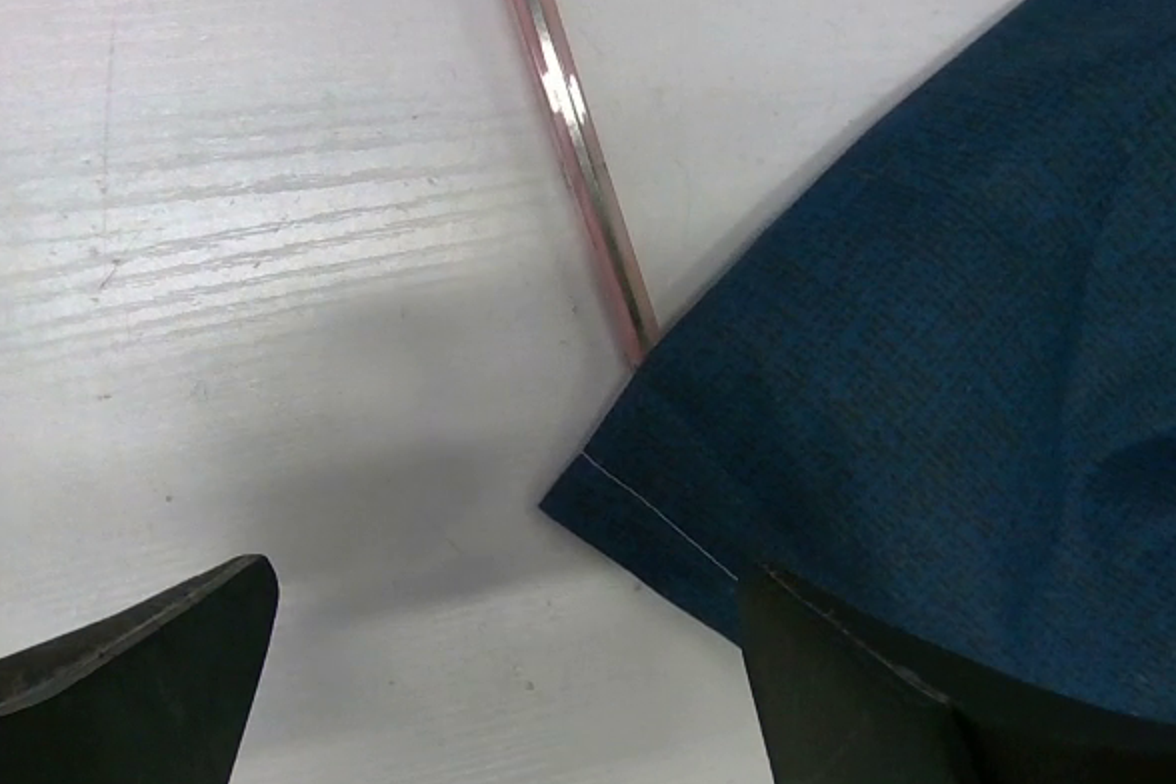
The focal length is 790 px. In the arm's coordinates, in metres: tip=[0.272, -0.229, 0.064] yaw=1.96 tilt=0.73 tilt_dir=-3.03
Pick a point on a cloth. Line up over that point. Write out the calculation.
Cloth: pixel (917, 409)
Spot straight below the gripper: (467, 521)
Gap right in the picture ≈ 0.106 m
Gap up in the picture ≈ 0.029 m
Picture right, in the arm's axes = (cos(yaw), sin(yaw)) = (cos(1.96), sin(1.96)) = (-0.379, 0.925)
Picture up, in the arm's axes = (-sin(yaw), cos(yaw)) = (-0.925, -0.379)
Move = gap right × picture right + gap up × picture up = 0.106 × (-0.379, 0.925) + 0.029 × (-0.925, -0.379) = (-0.067, 0.087) m
New position = tip + move = (0.272, -0.229) + (-0.067, 0.087) = (0.205, -0.142) m
Length of the move = √((-0.067)² + 0.087²) = 0.110 m
Lined up before moving (within 0.02 m)? 0.110 ≥ 0.02, so no
